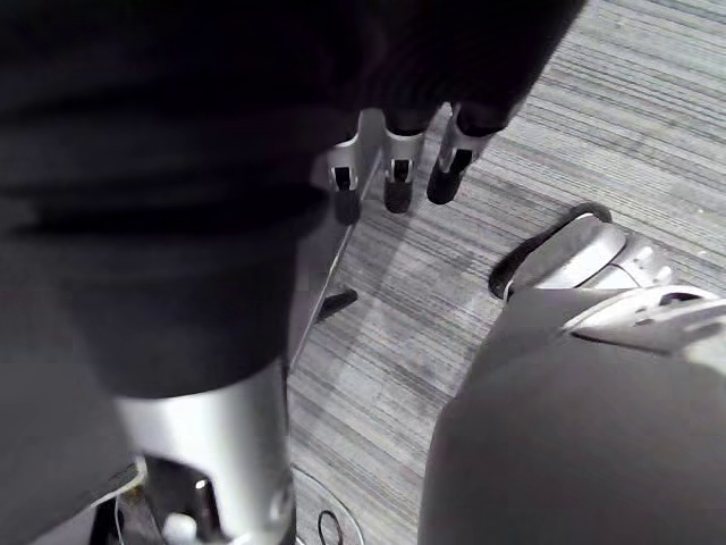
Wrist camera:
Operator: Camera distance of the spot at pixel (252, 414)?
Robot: Roughly 7.3 cm.
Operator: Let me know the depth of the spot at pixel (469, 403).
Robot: That's 15.4 cm.
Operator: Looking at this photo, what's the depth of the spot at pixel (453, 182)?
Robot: I'd say 16.0 cm.
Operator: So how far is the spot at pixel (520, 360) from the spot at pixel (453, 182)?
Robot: Approximately 9.1 cm.
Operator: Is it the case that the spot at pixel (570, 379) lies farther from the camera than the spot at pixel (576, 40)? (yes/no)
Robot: No.
